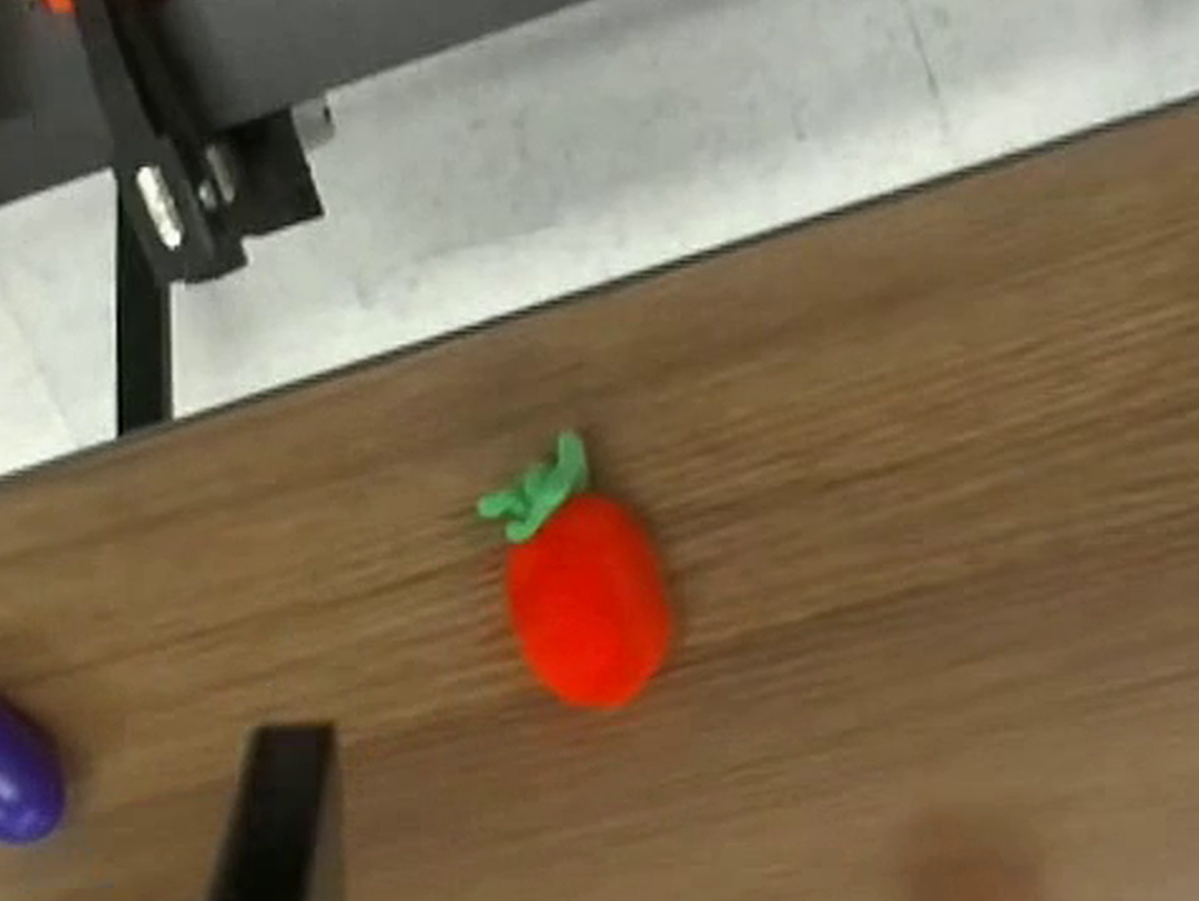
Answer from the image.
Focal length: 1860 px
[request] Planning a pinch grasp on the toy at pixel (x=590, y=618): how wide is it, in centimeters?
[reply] 4 cm or so.
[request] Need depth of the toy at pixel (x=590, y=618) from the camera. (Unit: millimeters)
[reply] Roughly 479 mm from the viewpoint.
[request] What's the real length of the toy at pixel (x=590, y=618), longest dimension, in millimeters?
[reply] I make the toy at pixel (x=590, y=618) about 66 mm.
